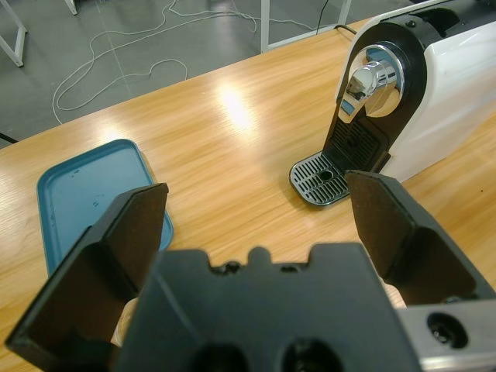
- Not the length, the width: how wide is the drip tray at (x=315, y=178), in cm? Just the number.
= 7.3
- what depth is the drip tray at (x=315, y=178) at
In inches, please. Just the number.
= 13.4
